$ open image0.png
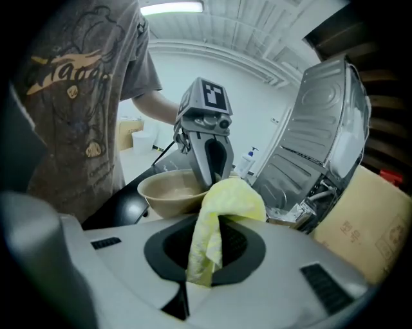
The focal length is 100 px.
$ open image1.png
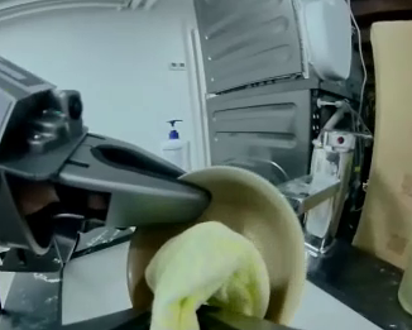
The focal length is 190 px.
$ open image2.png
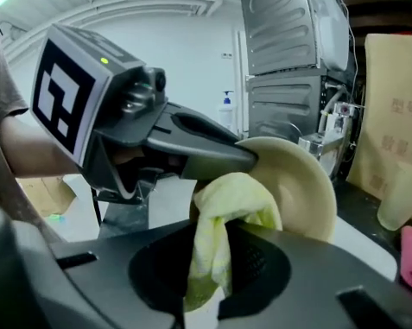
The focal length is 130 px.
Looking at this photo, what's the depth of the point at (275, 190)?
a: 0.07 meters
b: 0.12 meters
b
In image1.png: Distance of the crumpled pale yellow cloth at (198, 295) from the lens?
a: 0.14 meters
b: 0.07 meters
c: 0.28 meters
b
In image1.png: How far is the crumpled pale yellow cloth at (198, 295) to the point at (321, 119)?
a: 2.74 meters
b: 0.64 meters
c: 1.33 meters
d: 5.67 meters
b
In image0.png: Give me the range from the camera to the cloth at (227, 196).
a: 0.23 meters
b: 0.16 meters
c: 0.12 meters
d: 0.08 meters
d
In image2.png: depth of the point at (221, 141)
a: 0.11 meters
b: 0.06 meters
a
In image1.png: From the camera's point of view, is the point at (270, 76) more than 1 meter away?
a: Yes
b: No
b
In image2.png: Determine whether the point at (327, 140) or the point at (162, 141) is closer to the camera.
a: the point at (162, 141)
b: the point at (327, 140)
a
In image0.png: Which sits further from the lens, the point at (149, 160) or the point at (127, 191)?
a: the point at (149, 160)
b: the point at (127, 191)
a
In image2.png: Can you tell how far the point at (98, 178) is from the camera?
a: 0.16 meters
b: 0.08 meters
b
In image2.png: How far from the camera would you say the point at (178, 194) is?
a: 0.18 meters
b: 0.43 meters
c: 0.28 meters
c
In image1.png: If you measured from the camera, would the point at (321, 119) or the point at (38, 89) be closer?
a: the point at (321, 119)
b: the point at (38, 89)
b
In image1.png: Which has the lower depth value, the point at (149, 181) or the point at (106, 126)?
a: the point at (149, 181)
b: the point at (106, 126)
a
